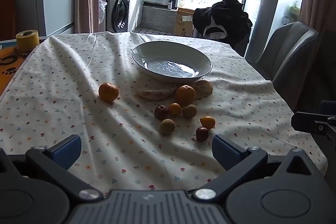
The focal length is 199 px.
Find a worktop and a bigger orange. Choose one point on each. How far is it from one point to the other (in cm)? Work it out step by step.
Worktop: pixel (51, 81), depth ~ 42.4 cm
Bigger orange: pixel (185, 94), depth ~ 39.3 cm
Difference across the image ~ 30.0 cm
Depth difference = 42.4 - 39.3 = 3.1 cm
Straight-line distance = sqrt(difference across the image**2 + depth difference**2) = sqrt(30.0**2 + 3.1**2) = 30.2 cm
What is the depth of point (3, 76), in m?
0.424
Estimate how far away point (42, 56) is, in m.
0.505
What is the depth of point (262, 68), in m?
1.312
